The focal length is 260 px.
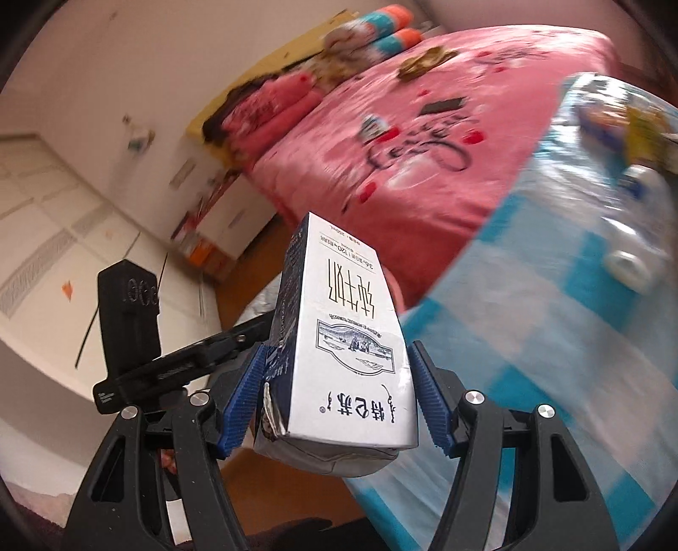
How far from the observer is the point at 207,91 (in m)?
1.419

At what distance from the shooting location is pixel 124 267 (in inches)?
6.11

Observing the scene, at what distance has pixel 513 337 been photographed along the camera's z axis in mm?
128

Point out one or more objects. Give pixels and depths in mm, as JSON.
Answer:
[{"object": "blue checked cloth", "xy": [551, 348], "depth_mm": 110}]

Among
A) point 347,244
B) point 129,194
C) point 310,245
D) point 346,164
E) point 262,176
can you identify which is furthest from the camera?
point 129,194

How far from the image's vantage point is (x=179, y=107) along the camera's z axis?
1.372m

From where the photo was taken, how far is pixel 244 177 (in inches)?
62.42

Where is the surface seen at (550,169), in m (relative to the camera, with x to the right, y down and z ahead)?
(0.179, -0.095, 0.155)

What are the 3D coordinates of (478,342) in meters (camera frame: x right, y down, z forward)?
(0.083, 0.037, 0.141)

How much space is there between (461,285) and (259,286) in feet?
4.886

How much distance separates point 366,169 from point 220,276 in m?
1.698

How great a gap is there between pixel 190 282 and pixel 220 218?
544 millimetres

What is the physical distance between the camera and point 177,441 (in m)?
0.050

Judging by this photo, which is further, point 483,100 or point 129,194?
point 129,194

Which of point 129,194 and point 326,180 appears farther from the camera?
point 129,194

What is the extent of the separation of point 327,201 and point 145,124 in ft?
6.173

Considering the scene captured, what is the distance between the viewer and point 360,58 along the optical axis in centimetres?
136.3

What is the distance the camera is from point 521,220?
0.514 feet
